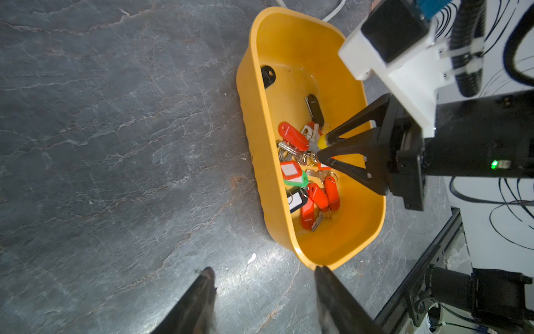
vertical error from the tool axis to the box at column 332, row 43, wrist view (mm) = up 114
fingertips to the keys at column 303, row 173 (mm) = 171
TCP lateral offset to the box at column 332, row 43 (mm) = right 85
forward distance from the jaw tips along the gripper's axis to the box at column 332, row 43 (mm) = 213
